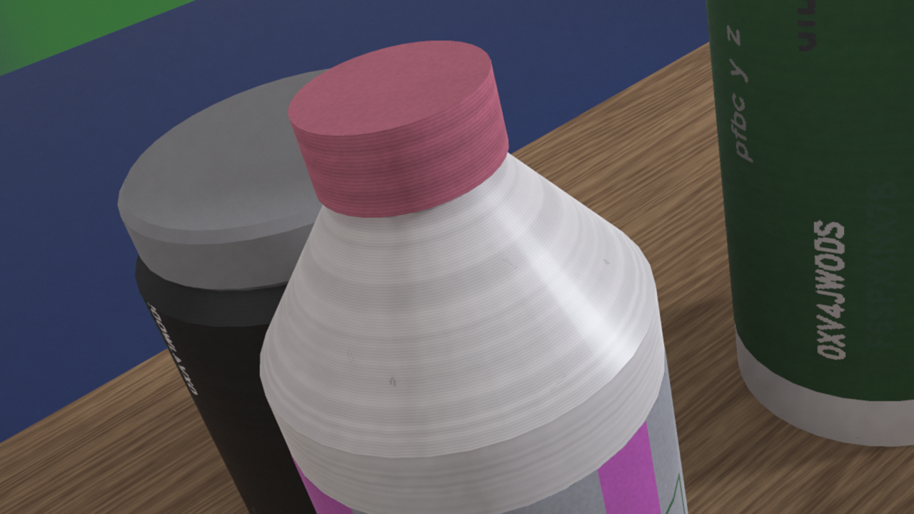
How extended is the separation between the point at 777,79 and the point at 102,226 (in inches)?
108.00

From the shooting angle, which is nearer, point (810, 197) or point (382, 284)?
point (382, 284)

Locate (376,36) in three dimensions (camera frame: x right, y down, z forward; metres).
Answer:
(-0.289, -0.795, 3.518)

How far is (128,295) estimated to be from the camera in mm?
2382

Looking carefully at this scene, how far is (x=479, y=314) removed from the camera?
0.136m

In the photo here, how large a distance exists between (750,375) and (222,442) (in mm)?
137

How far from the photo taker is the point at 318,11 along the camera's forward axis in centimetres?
391.3

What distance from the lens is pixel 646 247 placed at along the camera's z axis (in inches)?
12.95

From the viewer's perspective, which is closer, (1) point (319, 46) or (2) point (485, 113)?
(2) point (485, 113)

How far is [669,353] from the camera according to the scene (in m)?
0.283

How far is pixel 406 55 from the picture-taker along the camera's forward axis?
0.148 metres

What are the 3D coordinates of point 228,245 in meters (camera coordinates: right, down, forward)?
(-0.044, -0.002, 0.190)

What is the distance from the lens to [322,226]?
0.484ft

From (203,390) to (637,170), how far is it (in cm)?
20.8

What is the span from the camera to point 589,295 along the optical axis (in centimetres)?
14.3

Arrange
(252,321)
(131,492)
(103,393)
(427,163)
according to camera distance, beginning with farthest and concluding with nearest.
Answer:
(103,393) > (131,492) > (252,321) > (427,163)
